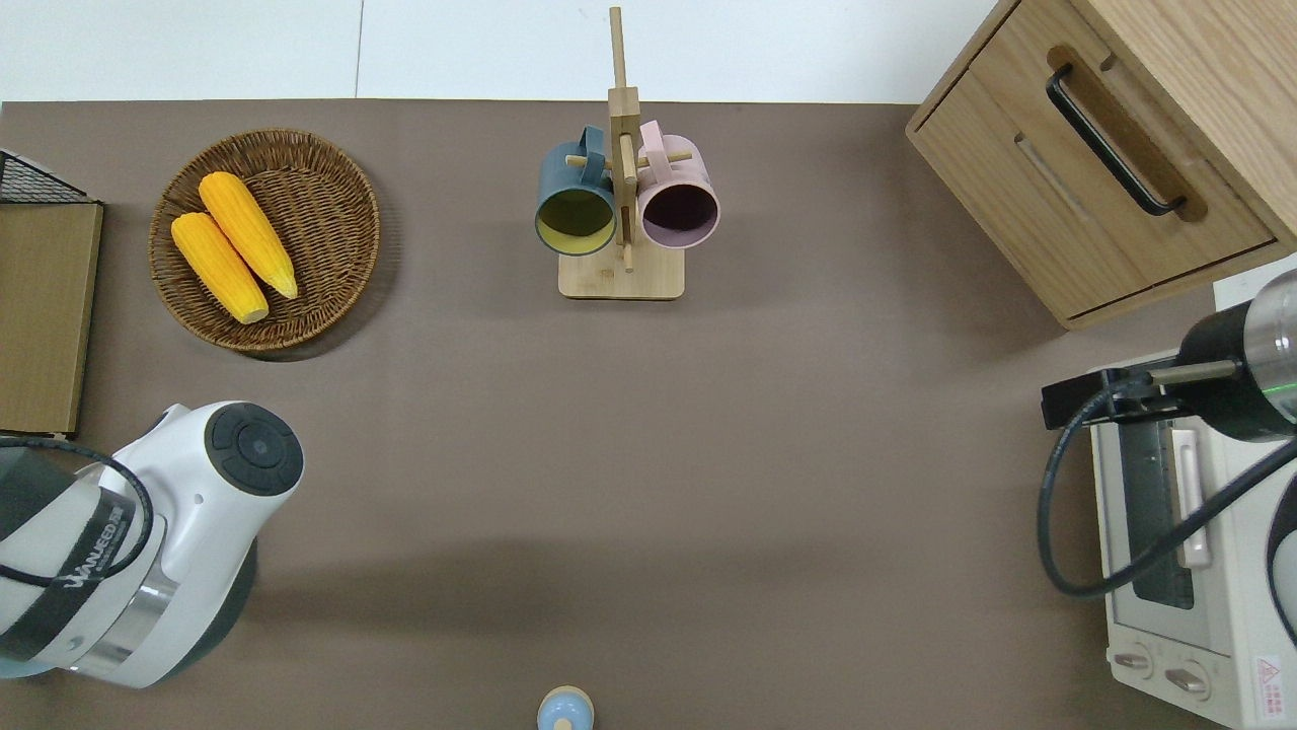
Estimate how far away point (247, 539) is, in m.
0.46
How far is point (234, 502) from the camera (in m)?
0.44
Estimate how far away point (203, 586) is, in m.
0.43
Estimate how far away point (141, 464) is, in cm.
45.7
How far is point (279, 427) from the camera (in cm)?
48.3
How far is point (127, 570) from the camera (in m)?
0.40
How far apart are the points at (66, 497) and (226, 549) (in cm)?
8.7
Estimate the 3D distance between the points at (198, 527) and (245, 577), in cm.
5.7
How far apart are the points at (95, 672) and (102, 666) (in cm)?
0.8
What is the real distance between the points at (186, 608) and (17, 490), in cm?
11.0
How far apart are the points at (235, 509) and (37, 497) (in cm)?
9.5
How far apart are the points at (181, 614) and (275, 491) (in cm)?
8.5
